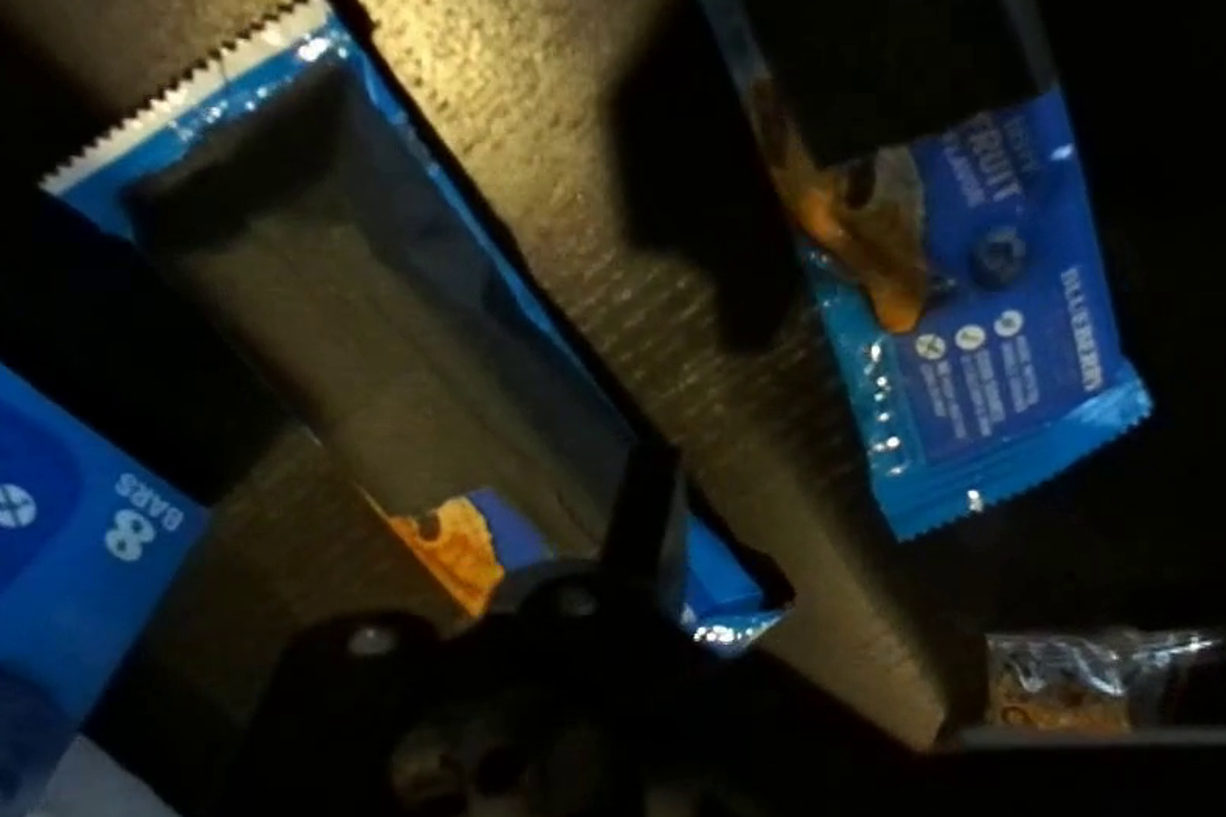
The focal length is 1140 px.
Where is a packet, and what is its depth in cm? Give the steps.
Position in the image: (945, 222)
Edge pixels: (761, 153), (1044, 47)
Span in the image = sqrt((1044 - 761)**2 + (153 - 47)**2) = 302 px
Physical span ~ 4.4 cm
Depth = focal length * physical span / span in the image = 1140 * 4.4 / 302 = 16.6 cm
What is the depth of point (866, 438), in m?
0.19
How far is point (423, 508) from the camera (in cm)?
18.8
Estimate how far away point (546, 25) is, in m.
0.16
